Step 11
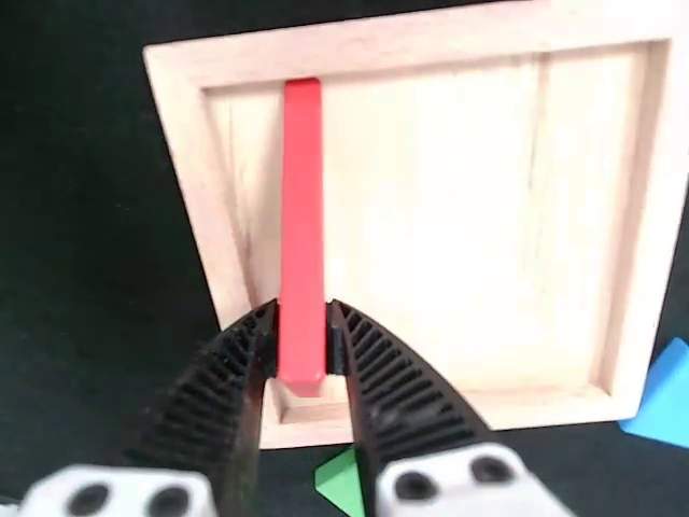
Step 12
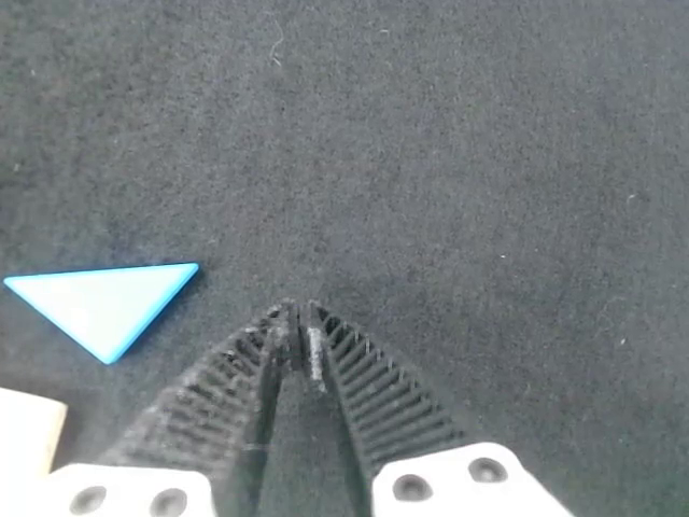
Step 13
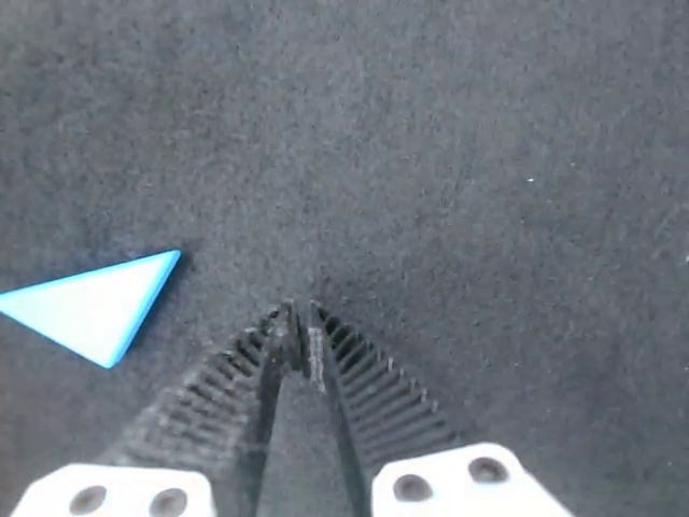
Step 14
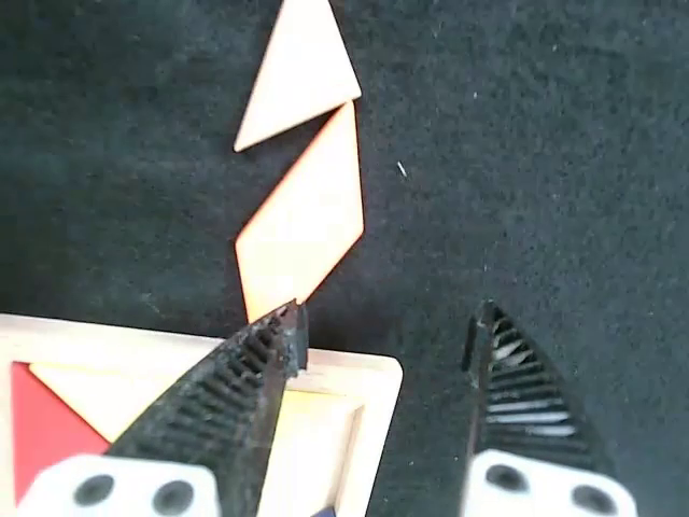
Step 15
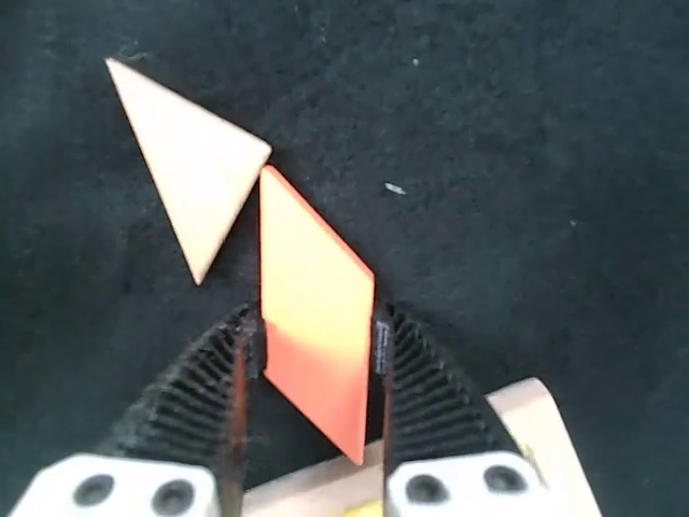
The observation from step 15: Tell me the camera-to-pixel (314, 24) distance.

10.1cm.

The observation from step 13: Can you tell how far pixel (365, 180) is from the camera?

12.9cm.

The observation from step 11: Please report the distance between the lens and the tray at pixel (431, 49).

11.2cm.

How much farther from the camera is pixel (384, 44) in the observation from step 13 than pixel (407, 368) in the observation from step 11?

2.3cm.

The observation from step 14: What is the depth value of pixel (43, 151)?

11.8cm.

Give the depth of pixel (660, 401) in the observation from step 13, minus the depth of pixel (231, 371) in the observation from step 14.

3.9cm.

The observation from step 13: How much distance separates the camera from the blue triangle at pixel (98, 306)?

12.3cm.

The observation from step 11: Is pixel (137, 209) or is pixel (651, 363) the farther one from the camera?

Pixel (651, 363).

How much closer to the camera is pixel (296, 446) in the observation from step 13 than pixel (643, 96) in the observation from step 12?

3.5cm.

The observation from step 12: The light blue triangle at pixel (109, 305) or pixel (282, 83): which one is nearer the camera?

The light blue triangle at pixel (109, 305).

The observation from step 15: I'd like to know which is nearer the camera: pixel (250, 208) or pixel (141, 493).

Pixel (141, 493).

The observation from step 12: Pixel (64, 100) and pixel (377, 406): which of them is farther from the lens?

Pixel (64, 100).

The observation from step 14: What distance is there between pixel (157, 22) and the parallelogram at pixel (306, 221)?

5.8cm.

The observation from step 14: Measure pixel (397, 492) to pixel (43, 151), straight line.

15.2cm.

